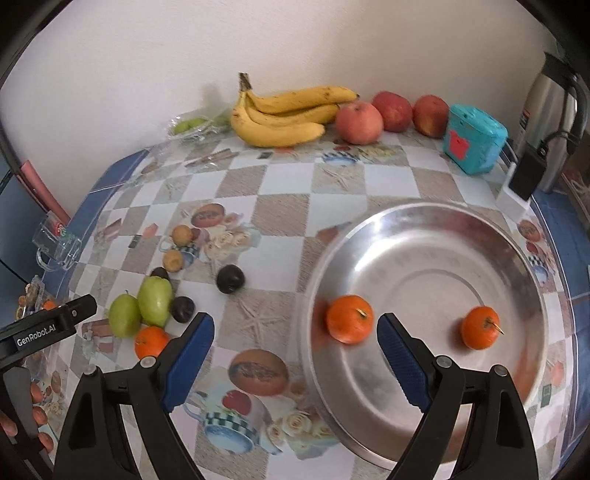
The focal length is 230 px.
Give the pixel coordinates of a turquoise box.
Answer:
(473, 138)

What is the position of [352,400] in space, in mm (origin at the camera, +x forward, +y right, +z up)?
(139, 44, -109)

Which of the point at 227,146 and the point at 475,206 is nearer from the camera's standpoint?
the point at 475,206

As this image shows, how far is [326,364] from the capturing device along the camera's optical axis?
0.480 feet

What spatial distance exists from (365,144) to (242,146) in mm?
211

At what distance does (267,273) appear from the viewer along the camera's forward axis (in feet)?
0.708

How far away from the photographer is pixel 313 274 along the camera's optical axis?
17.1 centimetres

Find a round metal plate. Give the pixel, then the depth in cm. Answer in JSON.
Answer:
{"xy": [435, 236], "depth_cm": 19.5}

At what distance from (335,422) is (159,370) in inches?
4.26

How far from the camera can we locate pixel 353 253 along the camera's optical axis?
189mm

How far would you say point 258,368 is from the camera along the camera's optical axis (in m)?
0.169

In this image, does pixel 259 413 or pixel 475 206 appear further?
pixel 475 206

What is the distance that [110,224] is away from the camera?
1.073ft

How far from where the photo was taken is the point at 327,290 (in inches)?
6.78

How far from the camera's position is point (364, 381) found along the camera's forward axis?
0.486 feet

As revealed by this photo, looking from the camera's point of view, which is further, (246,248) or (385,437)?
(246,248)

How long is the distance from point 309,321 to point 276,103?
34.9 centimetres

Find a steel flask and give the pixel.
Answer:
(549, 110)

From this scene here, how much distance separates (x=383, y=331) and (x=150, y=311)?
0.655 feet

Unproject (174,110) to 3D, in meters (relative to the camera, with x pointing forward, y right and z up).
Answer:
(0.416, -0.293, 0.352)
